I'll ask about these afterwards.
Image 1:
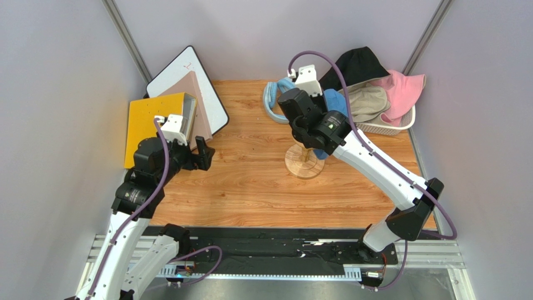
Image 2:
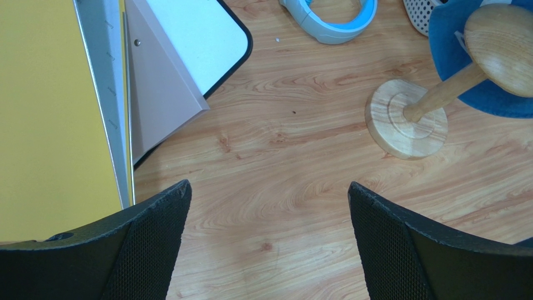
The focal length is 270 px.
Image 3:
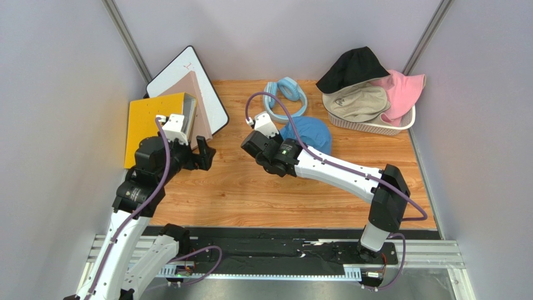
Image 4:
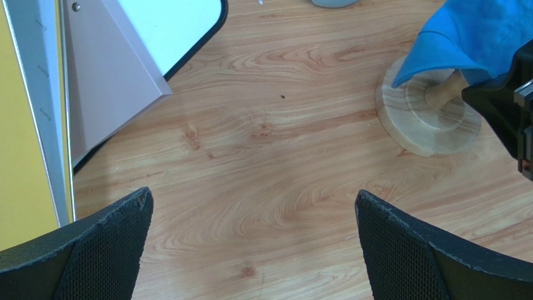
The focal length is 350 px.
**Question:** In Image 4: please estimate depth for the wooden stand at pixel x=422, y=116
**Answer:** I'd estimate 473 mm.

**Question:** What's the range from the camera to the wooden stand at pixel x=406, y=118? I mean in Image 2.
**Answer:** About 473 mm.

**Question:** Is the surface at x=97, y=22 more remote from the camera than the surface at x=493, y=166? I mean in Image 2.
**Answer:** Nope.

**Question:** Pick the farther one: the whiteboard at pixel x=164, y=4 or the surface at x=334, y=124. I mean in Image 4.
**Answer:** The more distant is the surface at x=334, y=124.

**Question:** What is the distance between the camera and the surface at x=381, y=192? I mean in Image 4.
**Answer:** About 457 mm.

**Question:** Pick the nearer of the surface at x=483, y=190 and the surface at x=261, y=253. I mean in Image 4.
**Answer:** The surface at x=261, y=253 is in front.

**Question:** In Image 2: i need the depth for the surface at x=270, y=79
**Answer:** That's 486 mm.

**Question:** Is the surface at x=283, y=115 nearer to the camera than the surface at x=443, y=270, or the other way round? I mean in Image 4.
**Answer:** It's the surface at x=443, y=270.

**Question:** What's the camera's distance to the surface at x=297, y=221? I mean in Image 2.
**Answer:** Depth: 415 mm.

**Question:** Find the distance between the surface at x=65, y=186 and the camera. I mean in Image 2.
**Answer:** Roughly 289 mm from the viewpoint.

